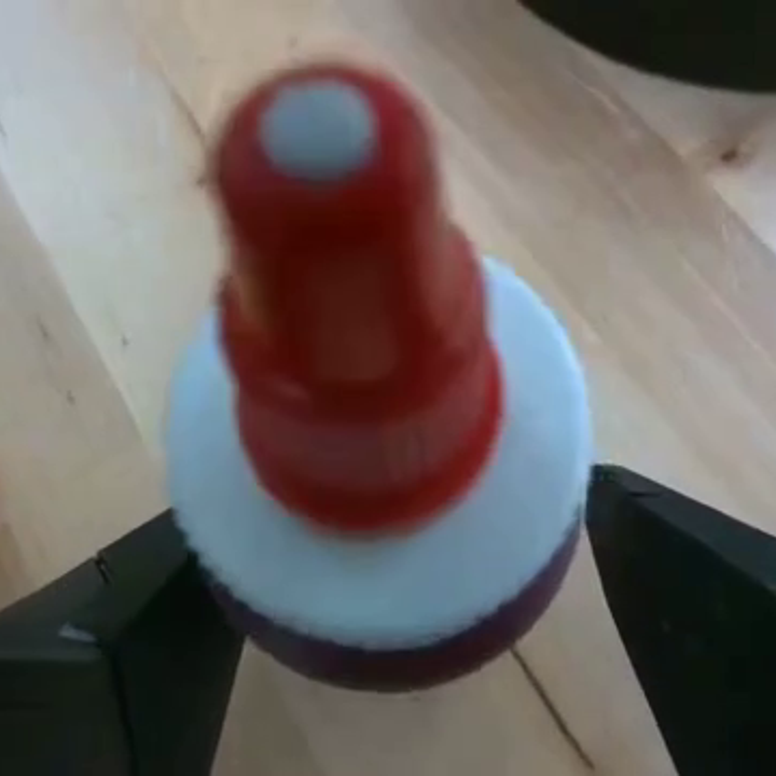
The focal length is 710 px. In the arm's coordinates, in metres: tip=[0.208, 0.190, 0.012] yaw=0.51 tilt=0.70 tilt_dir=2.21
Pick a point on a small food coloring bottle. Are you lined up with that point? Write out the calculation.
Small food coloring bottle: at (367, 389)
Spot straight below the gripper: (442, 500)
Gap right in the image ≈ -0.004 m
Gap up in the image ≈ -0.001 m
Image right, in the arm's axes = (cos(yaw), sin(yaw)) = (cos(0.51), sin(0.51)) = (0.873, 0.488)
Image up, in the arm's axes = (-sin(yaw), cos(yaw)) = (-0.488, 0.873)
Move = gap right * image right + gap up * image up = -0.004 * (0.873, 0.488) + (-0.001) * (-0.488, 0.873) = (-0.003, -0.003) m
Target = tip + move = (0.208, 0.190) + (-0.003, -0.003) = (0.205, 0.187) m
Length of the move = sqrt((-0.003)^2 + (-0.003)^2) = 0.004 m
Lined up (within 0.02 m)? 0.004 < 0.02, so yes
